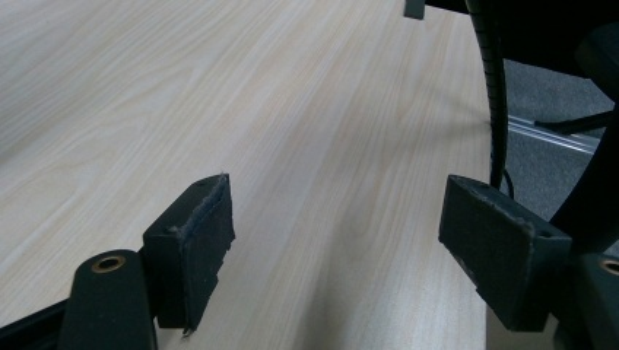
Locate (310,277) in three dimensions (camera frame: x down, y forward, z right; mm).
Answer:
(52, 160, 0)

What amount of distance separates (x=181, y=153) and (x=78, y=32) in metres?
0.18

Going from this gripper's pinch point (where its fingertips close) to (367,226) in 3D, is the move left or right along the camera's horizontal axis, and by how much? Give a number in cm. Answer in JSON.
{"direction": "right", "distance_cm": 2.3}

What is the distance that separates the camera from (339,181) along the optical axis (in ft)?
0.65

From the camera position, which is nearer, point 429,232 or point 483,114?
point 429,232

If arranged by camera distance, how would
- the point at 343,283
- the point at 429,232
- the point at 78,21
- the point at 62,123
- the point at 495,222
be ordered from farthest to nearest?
1. the point at 78,21
2. the point at 62,123
3. the point at 429,232
4. the point at 343,283
5. the point at 495,222

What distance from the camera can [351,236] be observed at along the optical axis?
17.5 cm

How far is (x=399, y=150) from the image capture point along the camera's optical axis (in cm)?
21.5

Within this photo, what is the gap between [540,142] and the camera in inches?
47.18

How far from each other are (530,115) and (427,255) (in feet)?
4.67

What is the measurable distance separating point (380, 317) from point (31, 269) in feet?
0.56

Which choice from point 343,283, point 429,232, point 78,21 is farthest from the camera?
point 78,21

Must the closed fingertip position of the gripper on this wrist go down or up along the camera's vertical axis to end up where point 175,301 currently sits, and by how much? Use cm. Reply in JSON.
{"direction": "down", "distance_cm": 2.0}

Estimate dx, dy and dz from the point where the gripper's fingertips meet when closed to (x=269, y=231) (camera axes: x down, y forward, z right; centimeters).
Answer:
(2.3, 6.0, -3.2)

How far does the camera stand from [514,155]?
3.771 feet

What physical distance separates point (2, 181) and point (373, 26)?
12.30 inches

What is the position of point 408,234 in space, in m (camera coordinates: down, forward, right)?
(0.033, 0.178, 0.055)

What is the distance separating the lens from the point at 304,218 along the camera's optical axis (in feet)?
0.59

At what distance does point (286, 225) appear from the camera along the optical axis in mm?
176

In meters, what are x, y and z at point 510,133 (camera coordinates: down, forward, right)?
(-0.161, 1.213, 0.773)

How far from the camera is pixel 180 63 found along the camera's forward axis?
0.26m

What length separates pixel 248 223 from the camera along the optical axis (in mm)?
176

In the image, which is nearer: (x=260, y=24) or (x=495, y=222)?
(x=495, y=222)

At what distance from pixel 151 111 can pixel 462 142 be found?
0.725 ft

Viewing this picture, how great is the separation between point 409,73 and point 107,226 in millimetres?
246

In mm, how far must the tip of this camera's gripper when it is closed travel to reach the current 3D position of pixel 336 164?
93

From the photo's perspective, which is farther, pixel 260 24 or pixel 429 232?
pixel 260 24
